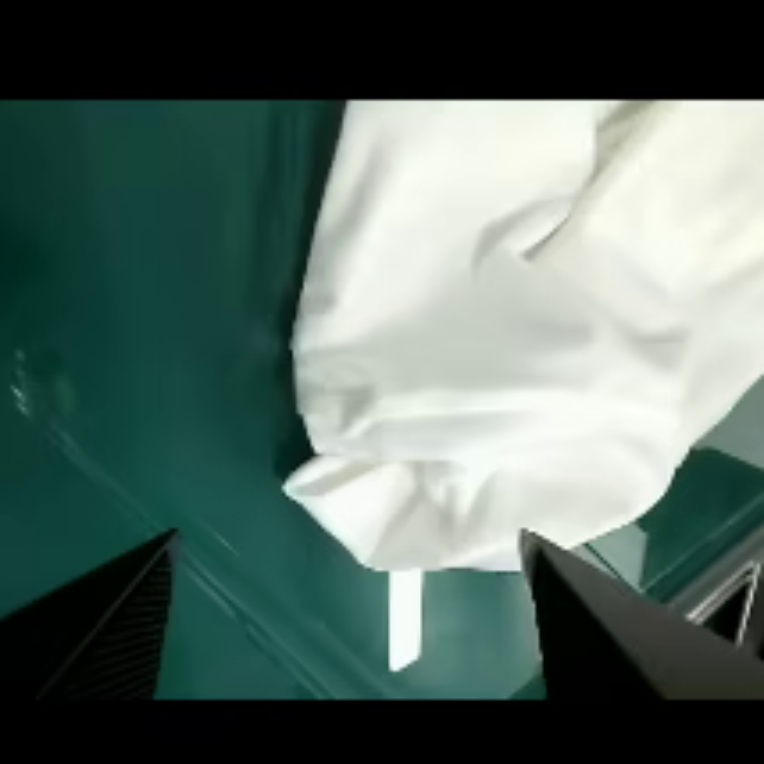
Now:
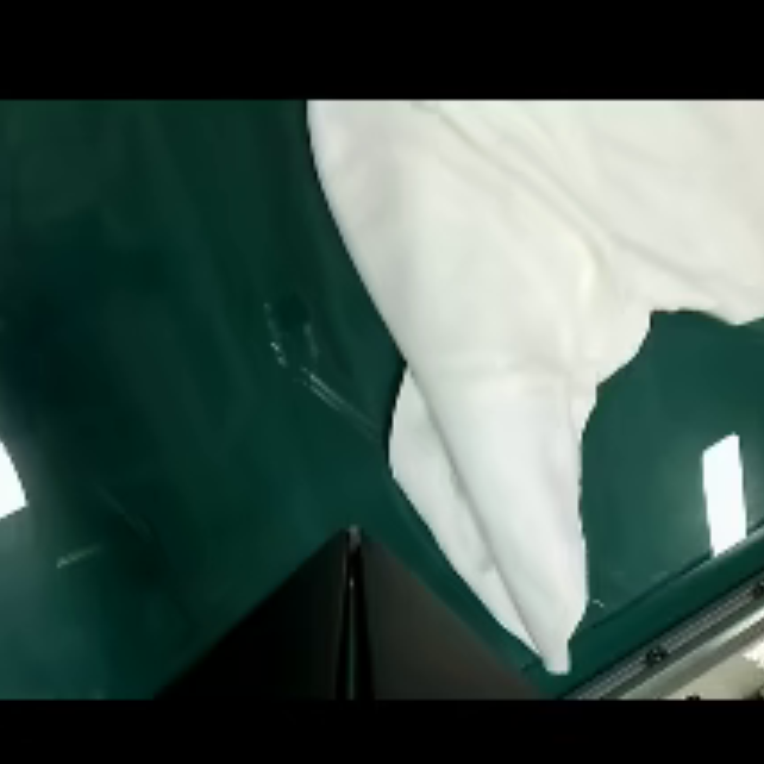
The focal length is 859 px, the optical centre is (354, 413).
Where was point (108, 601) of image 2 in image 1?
out of view
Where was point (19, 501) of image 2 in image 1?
out of view
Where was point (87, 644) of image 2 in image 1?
out of view
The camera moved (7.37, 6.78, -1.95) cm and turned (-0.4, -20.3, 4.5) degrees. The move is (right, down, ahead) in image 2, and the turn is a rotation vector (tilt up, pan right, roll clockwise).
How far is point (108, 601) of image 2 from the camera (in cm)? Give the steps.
In image 1: out of view, so can't triangulate
Depth by eye ≈ 30.7 cm
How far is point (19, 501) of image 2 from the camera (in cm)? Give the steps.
In image 1: out of view, so can't triangulate
Depth by eye ≈ 28.3 cm
